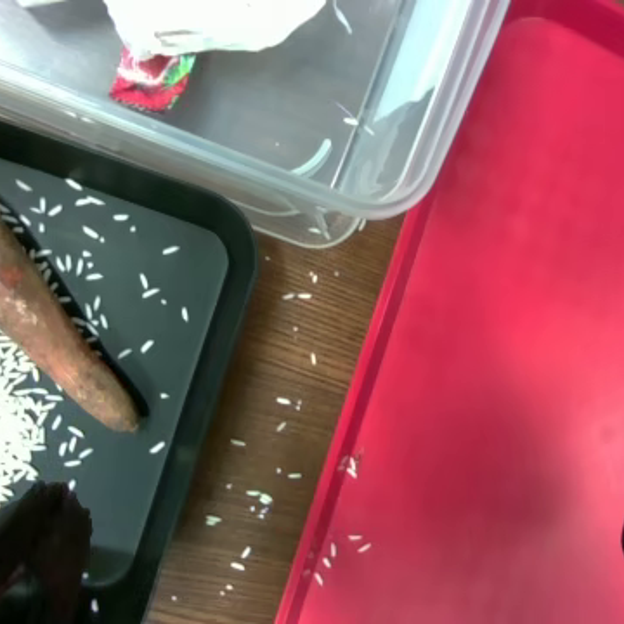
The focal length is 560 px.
Q: Estimate the straight-line distance from the gripper tips to the brown stick seen at (11, 295).
A: ~6.9 inches
Q: how far in front of the tool tip is the red wrapper seen at (151, 71), along the approach
A: ~6.8 inches
Q: I need to point straight at the red wrapper seen at (151, 71). How much left/right, how much up/down?
A: left 3.2 inches; up 2.4 inches
